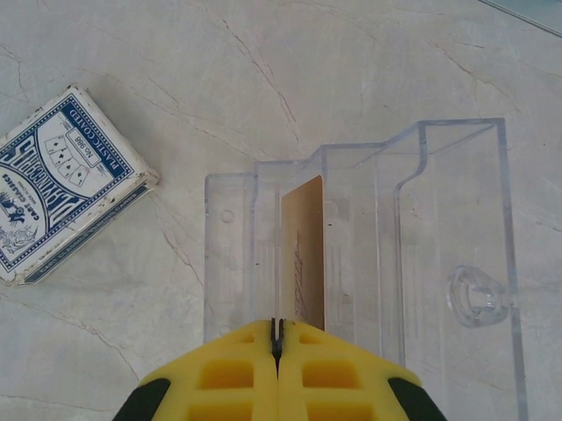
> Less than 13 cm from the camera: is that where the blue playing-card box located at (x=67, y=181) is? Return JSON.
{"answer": false}
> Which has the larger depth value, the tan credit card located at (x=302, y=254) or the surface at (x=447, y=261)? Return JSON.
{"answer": "surface at (x=447, y=261)"}
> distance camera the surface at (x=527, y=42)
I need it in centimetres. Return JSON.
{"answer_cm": 20.0}
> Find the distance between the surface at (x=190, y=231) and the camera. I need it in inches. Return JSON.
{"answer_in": 7.5}
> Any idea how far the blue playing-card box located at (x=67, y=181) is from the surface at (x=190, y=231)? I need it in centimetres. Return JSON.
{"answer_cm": 6.7}
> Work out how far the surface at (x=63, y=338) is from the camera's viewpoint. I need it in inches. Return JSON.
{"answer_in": 7.3}
